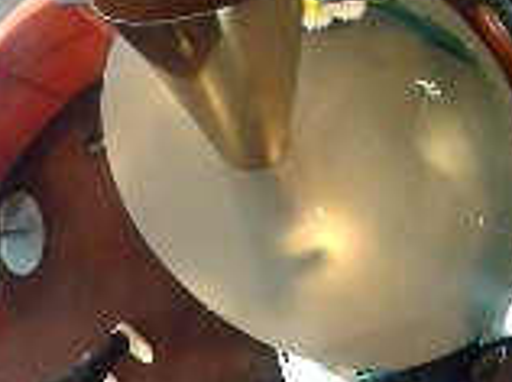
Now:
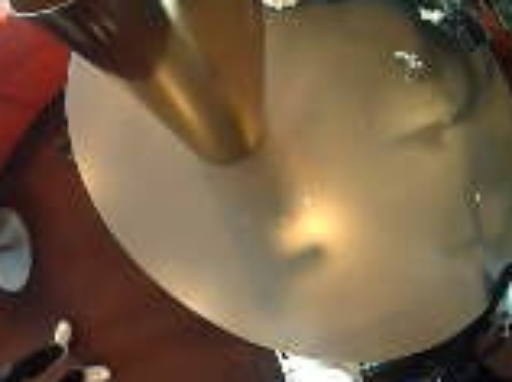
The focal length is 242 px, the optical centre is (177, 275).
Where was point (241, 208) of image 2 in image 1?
[259, 212]
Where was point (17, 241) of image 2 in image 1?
[31, 225]
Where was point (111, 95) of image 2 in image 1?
[146, 93]
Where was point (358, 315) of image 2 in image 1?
[360, 323]
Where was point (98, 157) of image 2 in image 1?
[129, 150]
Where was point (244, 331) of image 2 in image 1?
[250, 328]
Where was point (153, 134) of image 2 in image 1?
[183, 134]
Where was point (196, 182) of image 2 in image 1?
[219, 184]
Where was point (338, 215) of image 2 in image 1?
[351, 227]
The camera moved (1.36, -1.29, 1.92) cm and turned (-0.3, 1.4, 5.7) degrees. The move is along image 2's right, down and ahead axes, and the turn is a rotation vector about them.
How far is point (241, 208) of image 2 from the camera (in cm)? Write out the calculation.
Match in image 1: (259, 212)
Lens distortion: small
With the camera's turn undone = (259, 212) rotated by (0.3, -1.4, -5.7) degrees = (246, 204)
Parallax in x = 246 - 241 = 5 px, too small to triangulate
Estimated depth: about 30.5 cm
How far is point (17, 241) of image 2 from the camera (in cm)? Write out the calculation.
Match in image 1: (31, 225)
Lens distortion: too large to triangulate
Estimated depth: about 146.9 cm
